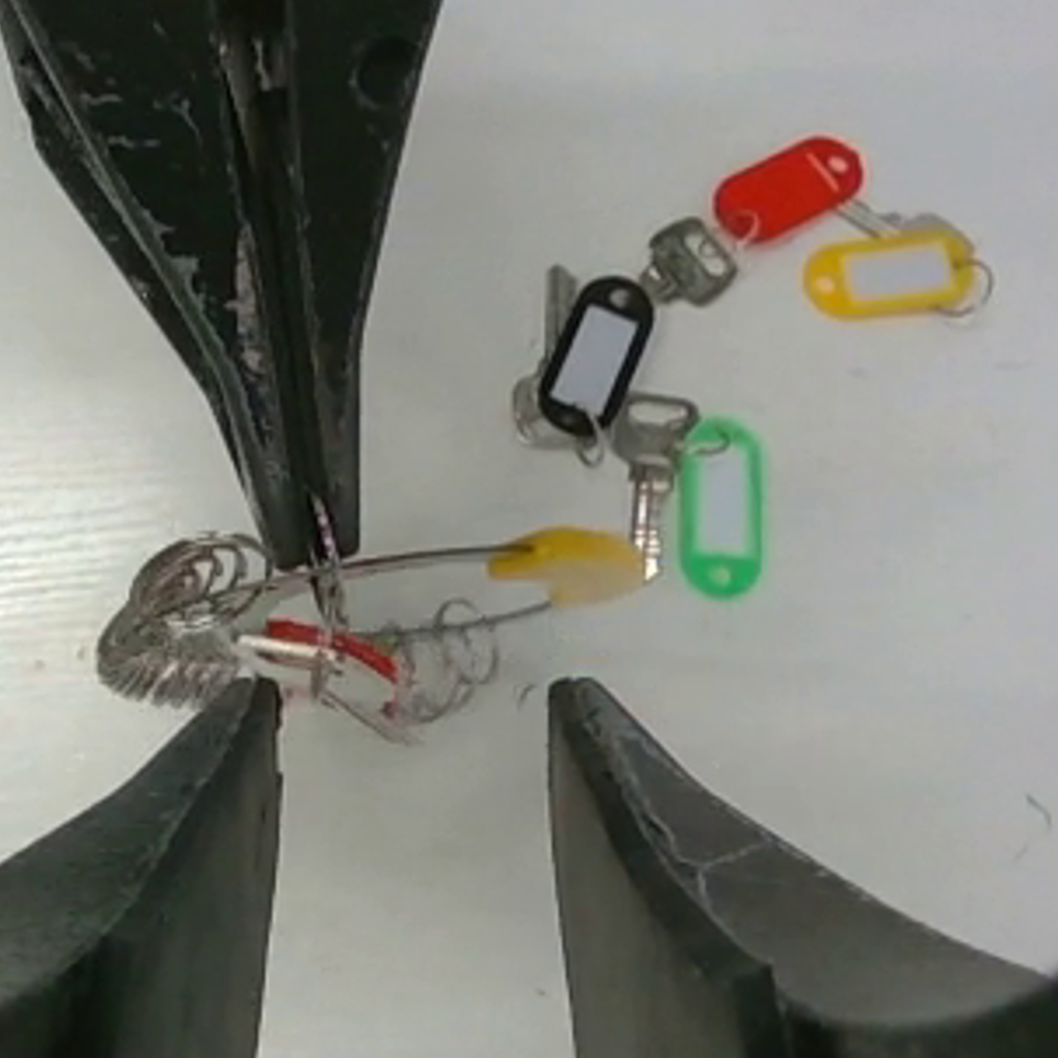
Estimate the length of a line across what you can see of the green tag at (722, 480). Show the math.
Actual size ≈ 4.9 cm
Opposite edges: (722, 417), (722, 598)
Size in pixels = 598 - 417 = 181 px
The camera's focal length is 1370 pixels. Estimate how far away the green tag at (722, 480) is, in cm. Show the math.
Depth = focal length * actual size / size in pixels = 1370 * 4.9 / 181 = 37.1 cm
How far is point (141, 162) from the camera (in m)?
0.148
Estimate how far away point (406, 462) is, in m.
0.353
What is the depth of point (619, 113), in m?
0.386
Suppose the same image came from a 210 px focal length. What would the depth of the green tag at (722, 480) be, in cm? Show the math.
Depth = focal length * actual size / size in pixels = 210 * 4.9 / 181 = 5.7 cm
